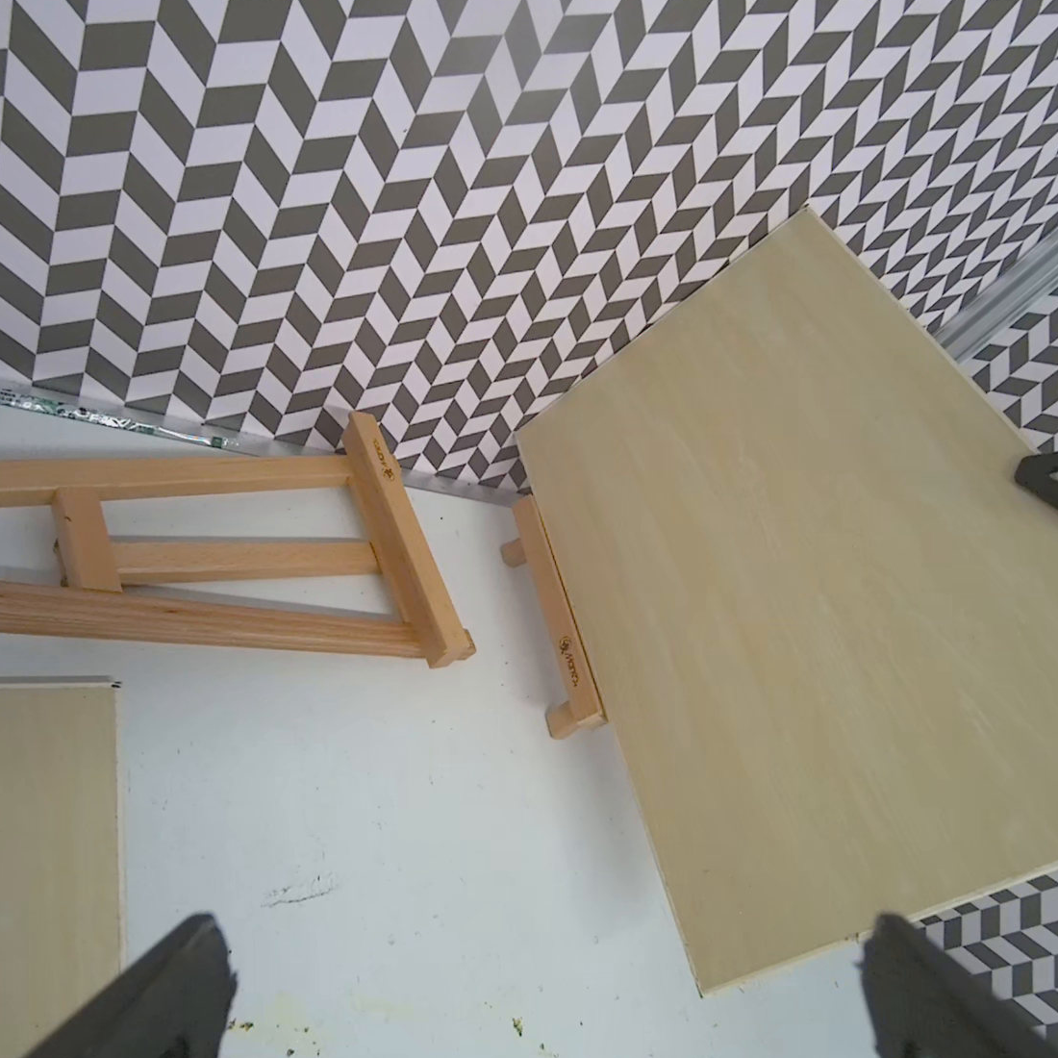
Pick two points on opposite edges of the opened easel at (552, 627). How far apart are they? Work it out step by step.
Physical size ≈ 20.9 cm
Opposite edges: (519, 497), (579, 729)
Size in the image = √((579 − 519)² + (729 − 497)²) = 240 px
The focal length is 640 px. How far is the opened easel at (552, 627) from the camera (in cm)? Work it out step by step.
Depth = focal length × physical size ÷ size in the image = 640 × 20.9 ÷ 240 = 55.7 cm
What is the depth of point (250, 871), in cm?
33.4
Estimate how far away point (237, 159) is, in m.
0.35
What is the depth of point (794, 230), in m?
0.50
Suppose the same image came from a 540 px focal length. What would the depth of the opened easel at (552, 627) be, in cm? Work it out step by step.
Depth = focal length × physical size ÷ size in the image = 540 × 20.9 ÷ 240 = 47.0 cm
